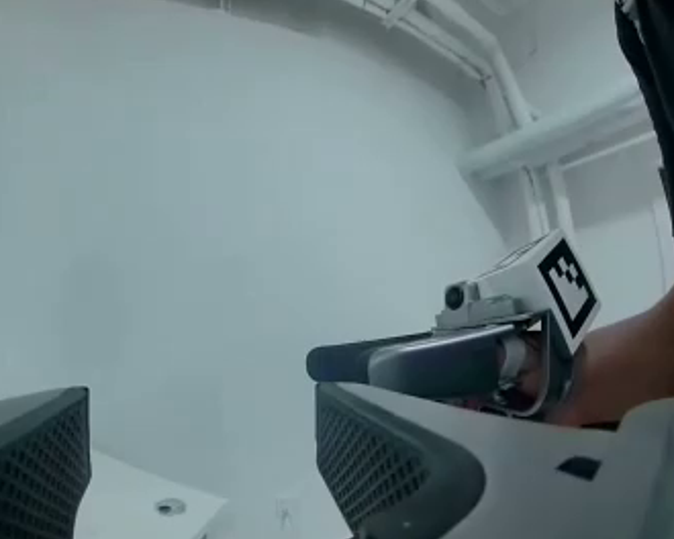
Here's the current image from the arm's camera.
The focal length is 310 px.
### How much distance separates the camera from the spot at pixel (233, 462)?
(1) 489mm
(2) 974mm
(2)

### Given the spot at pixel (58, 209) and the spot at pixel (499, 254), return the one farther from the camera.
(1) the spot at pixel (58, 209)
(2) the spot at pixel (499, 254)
(2)

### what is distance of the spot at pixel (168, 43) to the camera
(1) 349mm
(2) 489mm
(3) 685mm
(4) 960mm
(4)

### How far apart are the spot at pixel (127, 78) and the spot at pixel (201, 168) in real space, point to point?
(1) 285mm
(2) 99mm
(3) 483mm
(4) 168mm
(3)

